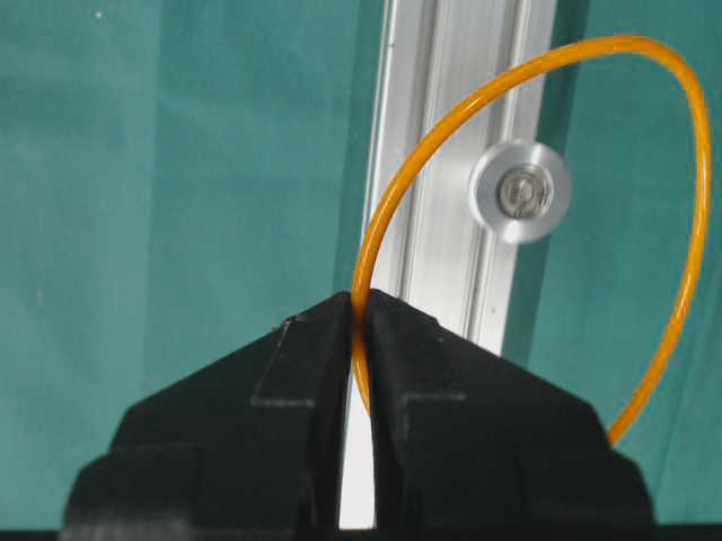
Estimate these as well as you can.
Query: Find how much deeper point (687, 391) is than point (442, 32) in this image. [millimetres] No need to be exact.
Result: Roughly 75 millimetres
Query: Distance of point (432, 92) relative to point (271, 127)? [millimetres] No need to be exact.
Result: Roughly 68 millimetres
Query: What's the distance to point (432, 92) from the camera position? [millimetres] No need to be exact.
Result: Roughly 274 millimetres
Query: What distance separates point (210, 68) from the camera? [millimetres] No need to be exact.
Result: Roughly 290 millimetres
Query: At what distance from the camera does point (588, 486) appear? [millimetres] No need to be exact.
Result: Roughly 71 millimetres
